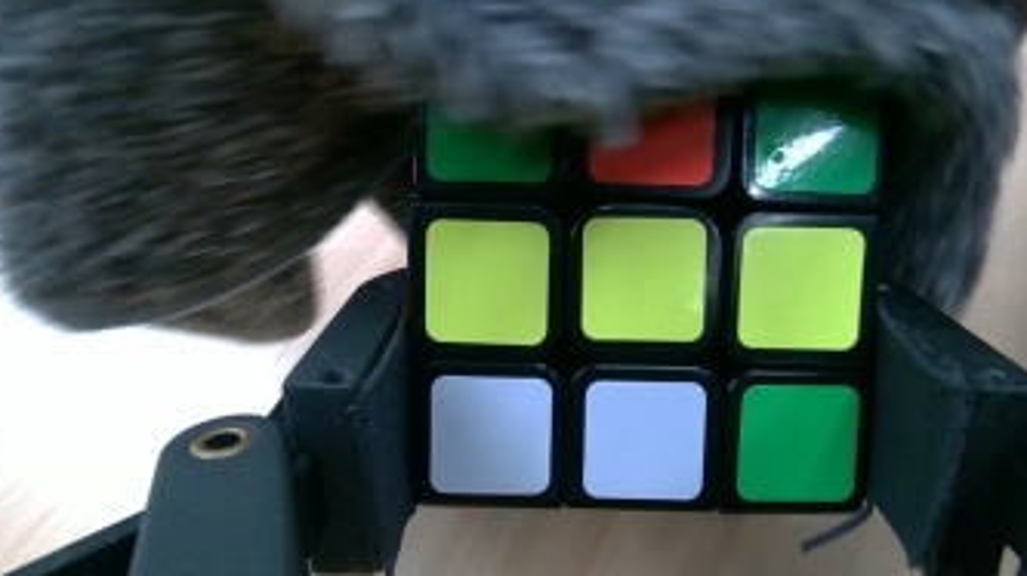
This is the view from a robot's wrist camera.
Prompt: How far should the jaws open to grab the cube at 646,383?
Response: 58 mm

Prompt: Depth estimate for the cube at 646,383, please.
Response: 85 mm

